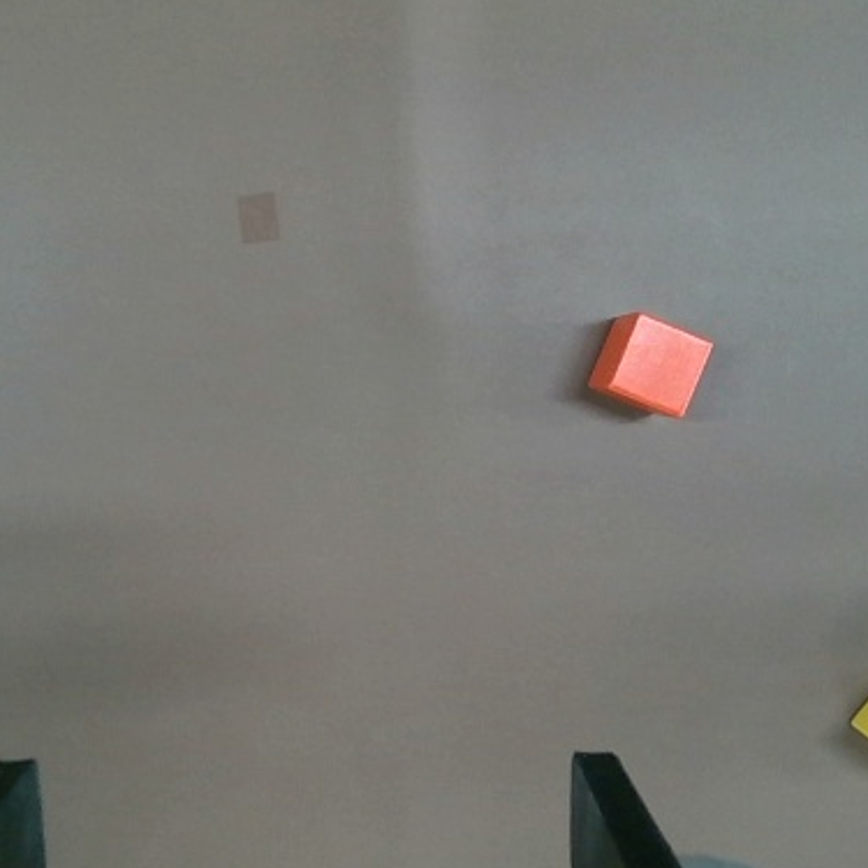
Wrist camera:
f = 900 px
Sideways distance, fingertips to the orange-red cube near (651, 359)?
17.7 cm to the right, roughly.

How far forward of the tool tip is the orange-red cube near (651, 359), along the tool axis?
Close to 37.3 cm.

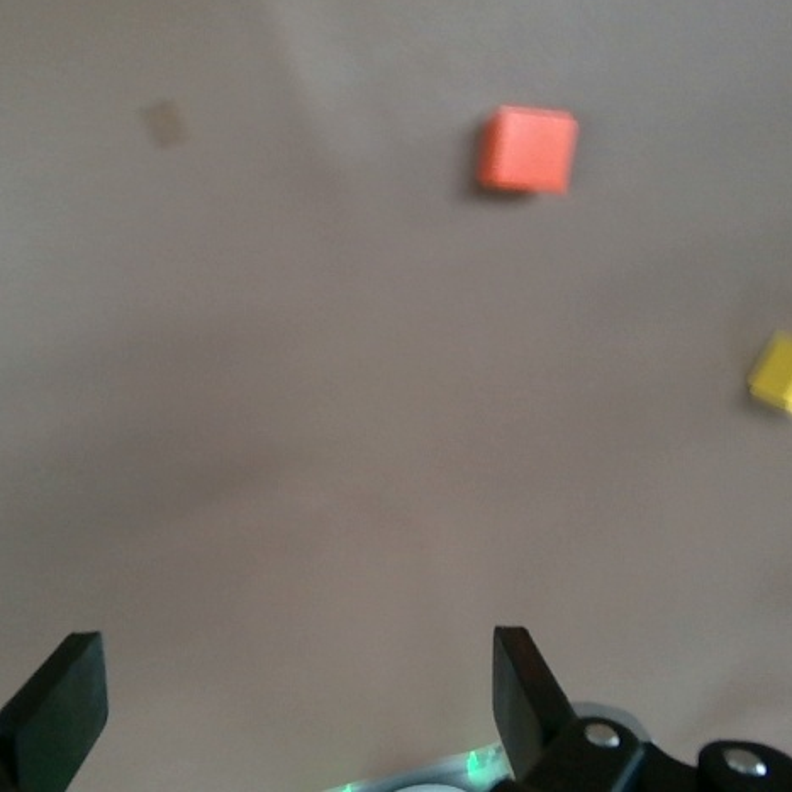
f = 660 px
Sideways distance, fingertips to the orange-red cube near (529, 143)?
13.5 cm to the right, roughly.

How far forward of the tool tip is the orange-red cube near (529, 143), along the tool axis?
Close to 29.7 cm.

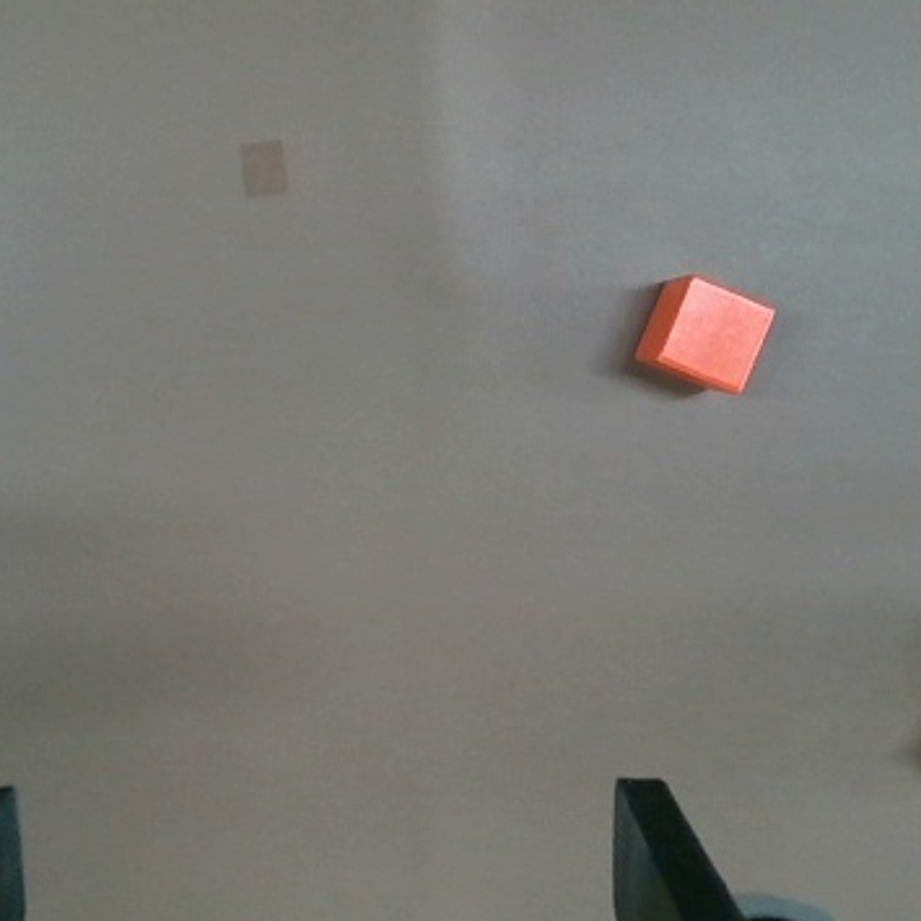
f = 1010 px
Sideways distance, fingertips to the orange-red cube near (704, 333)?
17.6 cm to the right, roughly.

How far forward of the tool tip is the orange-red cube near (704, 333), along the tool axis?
Close to 37.2 cm.

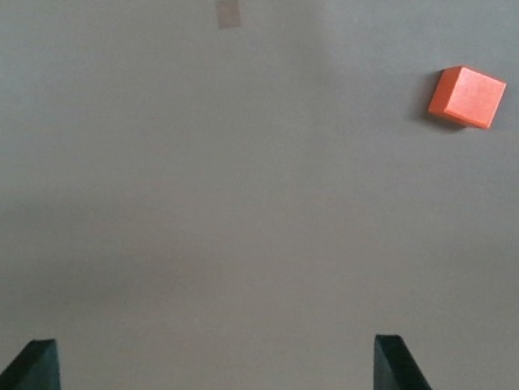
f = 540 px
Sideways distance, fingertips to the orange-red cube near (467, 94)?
21.9 cm to the right, roughly.

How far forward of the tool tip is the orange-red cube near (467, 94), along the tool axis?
Close to 36.5 cm.

